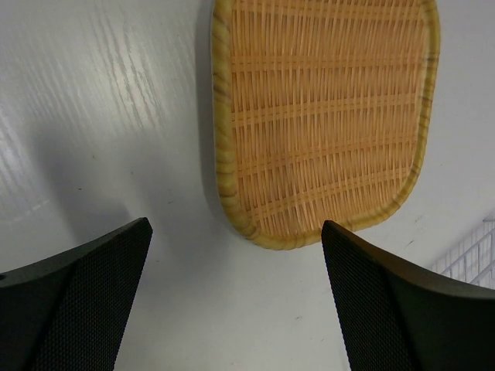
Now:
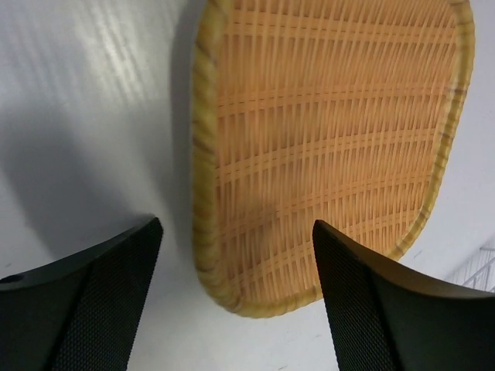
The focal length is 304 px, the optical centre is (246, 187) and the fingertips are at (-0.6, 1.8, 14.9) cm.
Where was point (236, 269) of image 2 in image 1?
[251, 203]
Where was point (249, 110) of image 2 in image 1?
[255, 70]
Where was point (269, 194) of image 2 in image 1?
[275, 143]
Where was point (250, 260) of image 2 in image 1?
[263, 197]
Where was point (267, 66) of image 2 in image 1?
[266, 36]
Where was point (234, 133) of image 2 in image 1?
[244, 87]
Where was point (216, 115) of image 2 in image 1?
[230, 68]
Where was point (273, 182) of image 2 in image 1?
[278, 133]
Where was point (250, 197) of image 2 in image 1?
[260, 143]
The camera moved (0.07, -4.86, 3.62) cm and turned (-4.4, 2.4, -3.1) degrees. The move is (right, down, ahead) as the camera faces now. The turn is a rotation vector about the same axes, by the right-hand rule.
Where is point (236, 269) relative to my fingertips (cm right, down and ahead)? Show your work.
Match in image 1: (251, 203)
Lens distortion: small
Without the rotation = (251, 203) rotated by (4.4, -2.4, 3.1) degrees = (238, 180)
Shift in y = 180 - 269 = -89 px
Pixels from centre = 180 - 187 = -7 px
Depth = (focal length * move down - pixels from centre * move ahead) / shift = (304 * (-4.86) - (-7) * 3.62) / (-89) = (-1477.44 - (-25.34)) / (-89) = -1452.1 / (-89) = 16.3 cm
Right of the camera = (x - centre x) * depth / focal length = (236 - 246) * 16.3 / 304 = -0.5 cm
Down from the camera = (y - centre y) * depth / focal length = (269 - 187) * 16.3 / 304 = 4.4 cm
From the fingertips = (right, down, depth) - fingertips = (-0.5, 4.4, 16.3) - (-0.6, 1.8, 14.9) = (0.1, 2.6, 1.4) cm
Between the fingers? no
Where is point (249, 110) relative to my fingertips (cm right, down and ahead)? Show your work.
Match in image 1: (255, 70)
Lens distortion: small
Without the rotation = (255, 70) rotated by (4.4, -2.4, 3.1) degrees = (250, 43)
Shift in y = 43 - 110 = -67 px
Pixels from centre = 43 - 187 = -144 px
Depth = (focal length * move down - pixels from centre * move ahead) / shift = (304 * (-4.86) - (-144) * 3.62) / (-67) = (-1477.44 - (-521.28)) / (-67) = -956.16 / (-67) = 14.3 cm
Right of the camera = (x - centre x) * depth / focal length = (249 - 246) * 14.3 / 304 = 0.1 cm
Down from the camera = (y - centre y) * depth / focal length = (110 - 187) * 14.3 / 304 = -3.6 cm
From the fingertips = (right, down, depth) - fingertips = (0.1, -3.6, 14.3) - (-0.6, 1.8, 14.9) = (0.7, -5.4, -0.6) cm
Between the fingers? no
